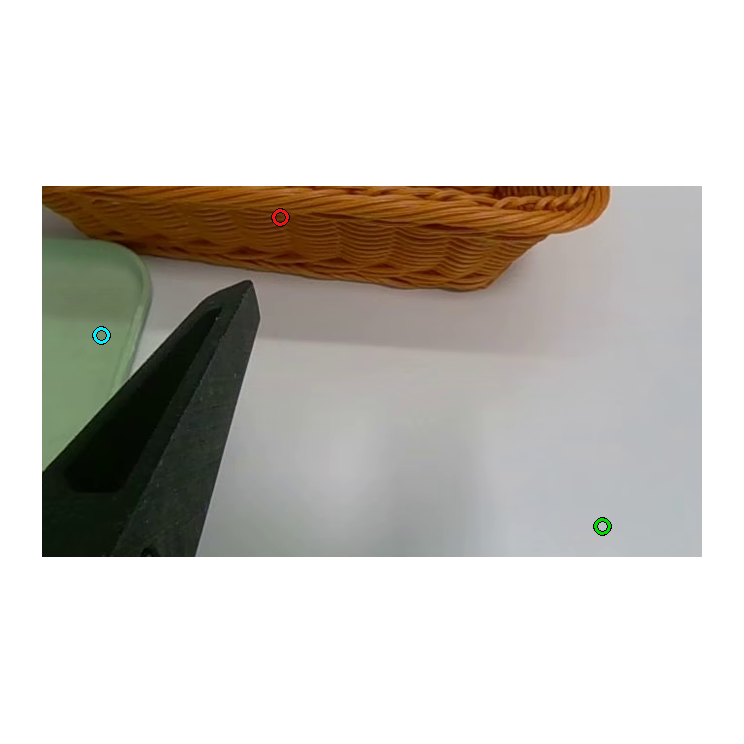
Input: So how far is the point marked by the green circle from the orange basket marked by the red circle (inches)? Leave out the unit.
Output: 8.0
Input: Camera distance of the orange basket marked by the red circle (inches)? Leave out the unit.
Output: 11.5
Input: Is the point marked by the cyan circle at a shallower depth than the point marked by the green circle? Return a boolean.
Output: false
